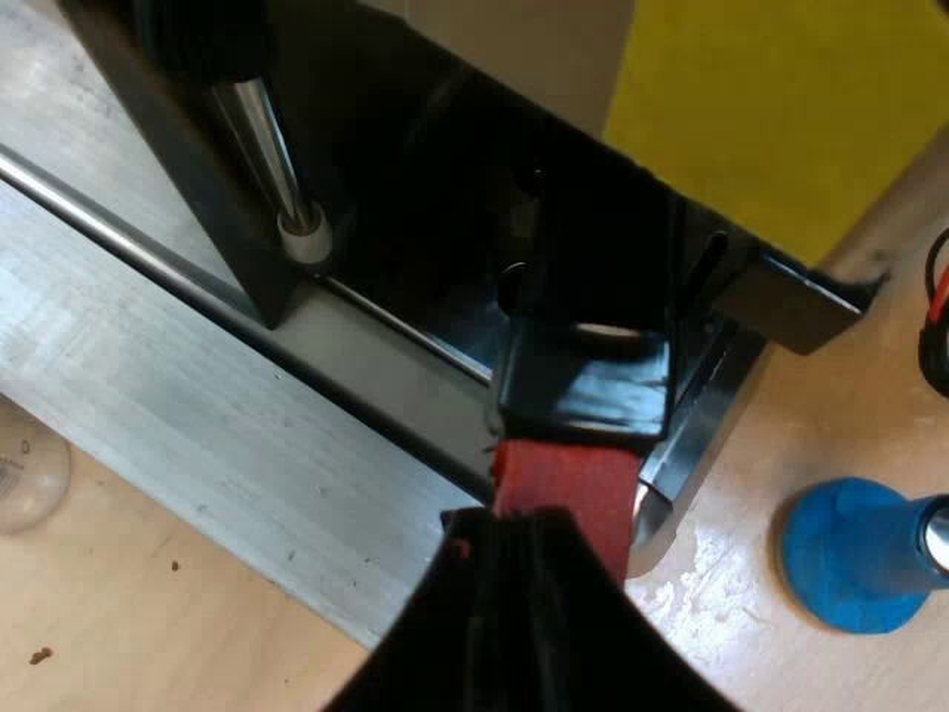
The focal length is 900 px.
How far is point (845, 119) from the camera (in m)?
0.07
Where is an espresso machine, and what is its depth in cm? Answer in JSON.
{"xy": [773, 119], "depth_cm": 7.5}
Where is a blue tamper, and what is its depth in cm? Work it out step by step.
Position in the image: (844, 556)
Opposite edges: (862, 479), (862, 634)
Span in pixels = 634 - 479 = 155 px
Physical span ≈ 4.9 cm
Distance = focal length × physical span / span in pixels = 900 × 4.9 / 155 = 28.5 cm
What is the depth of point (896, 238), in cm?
8.3
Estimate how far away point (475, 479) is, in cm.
25.6
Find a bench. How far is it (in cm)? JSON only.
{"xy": [742, 638], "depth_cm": 29.7}
